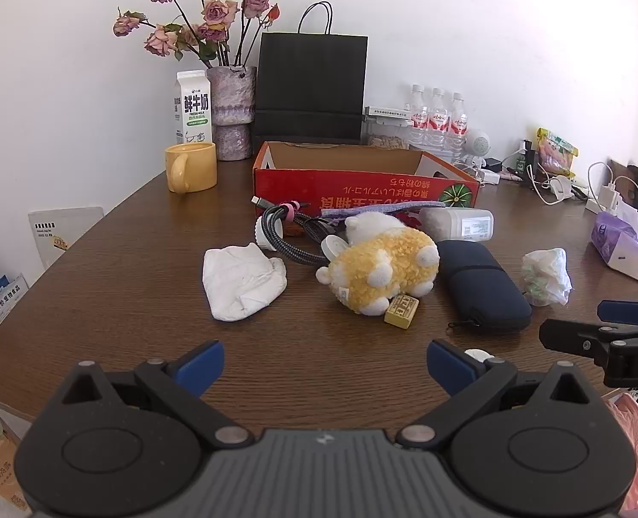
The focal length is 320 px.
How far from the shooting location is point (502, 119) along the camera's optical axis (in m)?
0.811

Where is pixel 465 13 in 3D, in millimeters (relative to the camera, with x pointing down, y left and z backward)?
(-722, -423, -650)

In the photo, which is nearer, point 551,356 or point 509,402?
point 509,402

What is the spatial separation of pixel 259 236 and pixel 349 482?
1.006 feet

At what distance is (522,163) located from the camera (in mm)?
837

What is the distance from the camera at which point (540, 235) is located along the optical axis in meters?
0.459

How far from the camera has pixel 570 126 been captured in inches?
31.60

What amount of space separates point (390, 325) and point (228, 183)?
44.6 centimetres

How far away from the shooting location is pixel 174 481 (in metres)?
0.041

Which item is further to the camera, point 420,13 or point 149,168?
point 149,168

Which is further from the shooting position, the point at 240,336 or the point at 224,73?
the point at 224,73

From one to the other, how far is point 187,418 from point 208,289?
0.737ft

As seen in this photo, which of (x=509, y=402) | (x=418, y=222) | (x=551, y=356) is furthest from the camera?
(x=418, y=222)

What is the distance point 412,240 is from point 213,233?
0.251 metres

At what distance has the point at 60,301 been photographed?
24.8cm

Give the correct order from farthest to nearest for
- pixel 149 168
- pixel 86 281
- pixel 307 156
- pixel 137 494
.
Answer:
pixel 149 168
pixel 307 156
pixel 86 281
pixel 137 494

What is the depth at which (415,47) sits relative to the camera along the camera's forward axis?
2.342 ft

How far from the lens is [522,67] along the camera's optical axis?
72.0 centimetres

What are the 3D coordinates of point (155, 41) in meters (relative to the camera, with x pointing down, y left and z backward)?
(-0.456, 0.343, -0.484)

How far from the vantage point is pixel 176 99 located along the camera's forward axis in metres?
0.630

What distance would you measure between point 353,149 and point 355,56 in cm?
25.8

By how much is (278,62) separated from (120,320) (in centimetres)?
66.2

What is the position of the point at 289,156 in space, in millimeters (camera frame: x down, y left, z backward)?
(-203, 60, -609)
